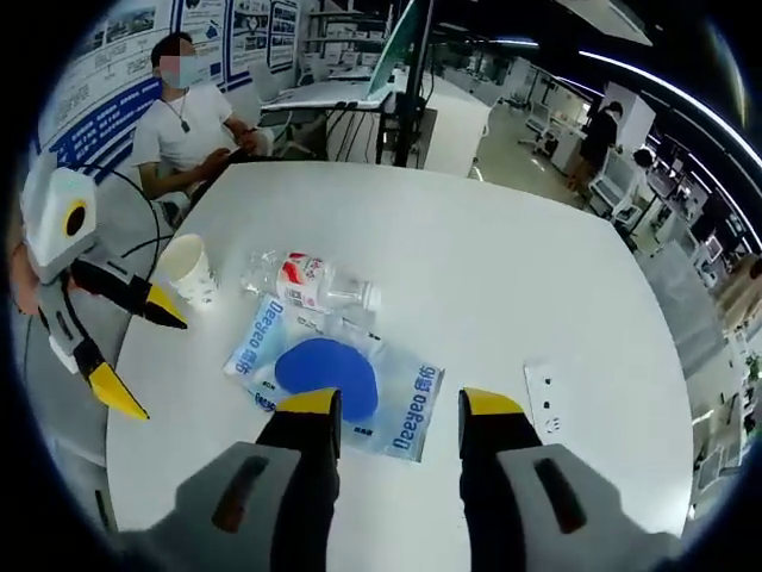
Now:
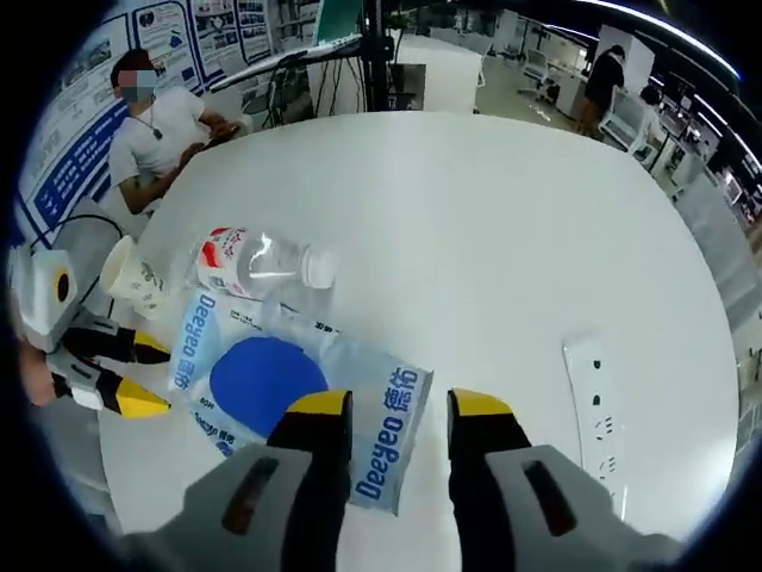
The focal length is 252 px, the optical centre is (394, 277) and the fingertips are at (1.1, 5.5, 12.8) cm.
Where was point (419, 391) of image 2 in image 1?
[436, 380]
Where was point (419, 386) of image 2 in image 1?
[436, 377]
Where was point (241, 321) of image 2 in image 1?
[306, 325]
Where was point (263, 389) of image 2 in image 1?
[326, 376]
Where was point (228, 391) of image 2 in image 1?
[291, 377]
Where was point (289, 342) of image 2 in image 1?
[347, 345]
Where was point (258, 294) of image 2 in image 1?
[325, 309]
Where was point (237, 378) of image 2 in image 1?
[301, 368]
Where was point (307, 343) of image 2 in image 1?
[361, 347]
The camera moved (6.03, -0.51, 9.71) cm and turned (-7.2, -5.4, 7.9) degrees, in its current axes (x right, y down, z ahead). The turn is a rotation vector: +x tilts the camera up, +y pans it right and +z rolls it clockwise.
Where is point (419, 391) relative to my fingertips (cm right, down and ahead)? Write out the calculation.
Same point in image 1: (436, 380)
Lens distortion: small
Corrected for the turn = (436, 380) rotated by (7.2, 5.4, -7.9) degrees = (470, 338)
Disparity in y = 338 − 391 = -53 px
Pixels from centre = 338 − 277 = 61 px
Depth = (focal length × move down − pixels from centre × move ahead) / disparity = (252 × (-0.51) − 61 × 9.71) / (-53) = (-128.52 − 592.31) / (-53) = -720.83 / (-53) = 13.6 cm
Right of the camera ≈ 1.5 cm
Down from the camera ≈ 6.6 cm
From the fingertips = (right, down, depth) − fingertips = (1.5, 6.6, 13.6) − (1.1, 5.5, 12.8) = (0.4, 1.1, 0.8) cm
If I closed now, would that point be between the fingertips? maybe
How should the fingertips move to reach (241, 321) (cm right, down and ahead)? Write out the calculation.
Same point in image 1: (306, 325)
Lens distortion: too large to triangulate
Depth ≈ 17.8 cm
Right of the camera ≈ -12.6 cm
Down from the camera ≈ 3.6 cm
From the fingertips = (right, down, depth) − fingertips = (-12.6, 3.6, 17.8) − (1.1, 5.5, 12.8) = (-13.7, -1.9, 5.0) cm
If I closed now, would that point be between the fingertips? no
